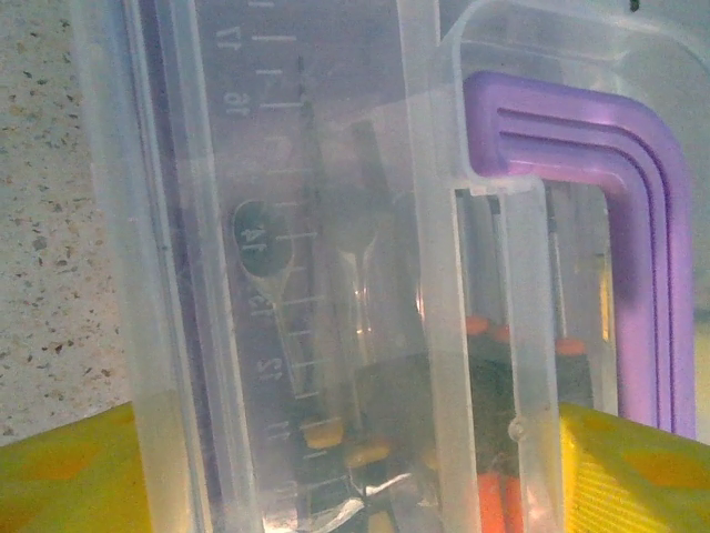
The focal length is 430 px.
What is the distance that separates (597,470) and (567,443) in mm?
11

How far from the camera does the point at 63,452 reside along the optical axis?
0.230ft

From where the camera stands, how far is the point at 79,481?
6.1cm

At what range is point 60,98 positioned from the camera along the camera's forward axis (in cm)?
15.7

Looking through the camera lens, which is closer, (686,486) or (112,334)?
(686,486)

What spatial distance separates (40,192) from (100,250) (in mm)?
28

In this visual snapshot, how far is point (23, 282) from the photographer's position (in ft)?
0.503

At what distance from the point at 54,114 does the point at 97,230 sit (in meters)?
0.044

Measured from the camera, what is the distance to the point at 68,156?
15.9cm

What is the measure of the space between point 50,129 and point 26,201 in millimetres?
28

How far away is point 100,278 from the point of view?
16.5 cm

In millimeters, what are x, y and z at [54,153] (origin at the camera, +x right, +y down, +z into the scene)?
(-110, -41, 157)

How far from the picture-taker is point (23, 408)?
154 millimetres

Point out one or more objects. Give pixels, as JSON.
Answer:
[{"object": "purple handle", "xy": [643, 222]}, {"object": "clear lid", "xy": [333, 222]}]

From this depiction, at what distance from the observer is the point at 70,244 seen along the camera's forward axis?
6.30 inches

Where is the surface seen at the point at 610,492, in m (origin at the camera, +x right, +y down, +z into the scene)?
(0.040, 0.035, 0.066)
